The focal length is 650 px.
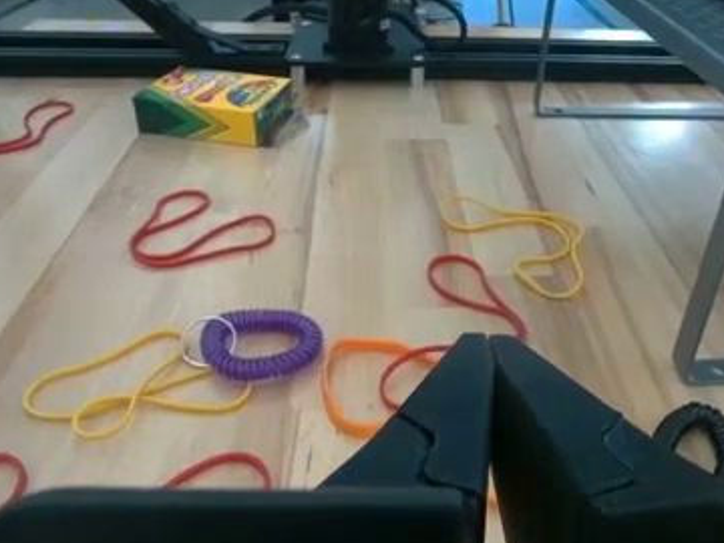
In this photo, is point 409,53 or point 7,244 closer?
point 7,244

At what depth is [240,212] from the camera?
0.412 meters

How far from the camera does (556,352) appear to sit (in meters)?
0.301

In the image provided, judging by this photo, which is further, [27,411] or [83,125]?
[83,125]

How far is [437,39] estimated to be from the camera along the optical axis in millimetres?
611

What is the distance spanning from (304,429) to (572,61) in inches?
18.50

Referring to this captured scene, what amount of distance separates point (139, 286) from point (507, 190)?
0.234 m

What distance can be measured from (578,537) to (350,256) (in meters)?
0.311

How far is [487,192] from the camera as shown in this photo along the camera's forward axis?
16.81 inches

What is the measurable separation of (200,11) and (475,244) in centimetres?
63.7

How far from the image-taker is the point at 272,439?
267 millimetres

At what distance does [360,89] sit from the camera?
1.900ft

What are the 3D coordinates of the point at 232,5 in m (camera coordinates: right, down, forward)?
(-0.174, -0.364, 0.899)

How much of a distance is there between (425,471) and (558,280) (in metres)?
0.302

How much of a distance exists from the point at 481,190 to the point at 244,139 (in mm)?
178

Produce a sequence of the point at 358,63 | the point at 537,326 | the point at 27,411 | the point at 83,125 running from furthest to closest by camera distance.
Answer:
the point at 358,63, the point at 83,125, the point at 537,326, the point at 27,411

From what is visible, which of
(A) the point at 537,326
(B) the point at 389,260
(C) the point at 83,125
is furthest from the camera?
(C) the point at 83,125

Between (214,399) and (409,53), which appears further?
(409,53)

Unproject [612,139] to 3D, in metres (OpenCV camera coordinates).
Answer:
(0.198, -0.104, 0.495)

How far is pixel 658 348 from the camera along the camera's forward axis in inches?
11.85

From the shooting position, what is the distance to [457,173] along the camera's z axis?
1.473 feet

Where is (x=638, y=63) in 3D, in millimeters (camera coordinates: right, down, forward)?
(264, -199, 591)

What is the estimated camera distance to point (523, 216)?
40.2 cm
